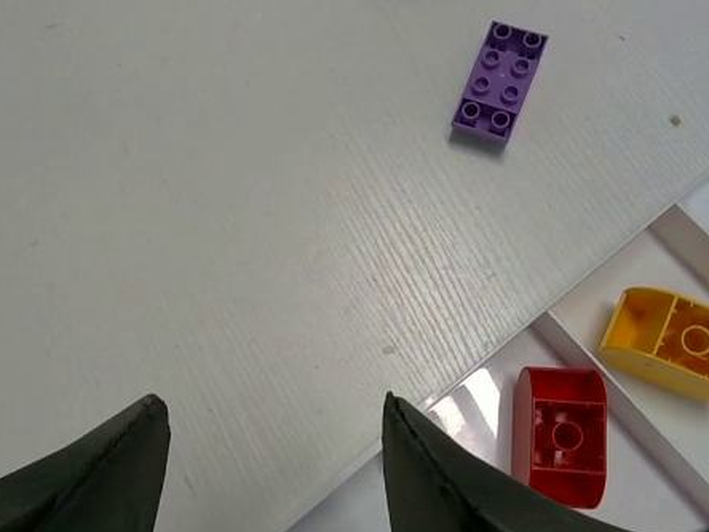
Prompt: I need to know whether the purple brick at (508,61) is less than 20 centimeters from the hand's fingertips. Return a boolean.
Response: false

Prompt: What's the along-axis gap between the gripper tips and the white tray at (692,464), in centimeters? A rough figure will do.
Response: 6 centimeters

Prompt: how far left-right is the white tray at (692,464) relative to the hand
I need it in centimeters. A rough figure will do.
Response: right 20 centimeters

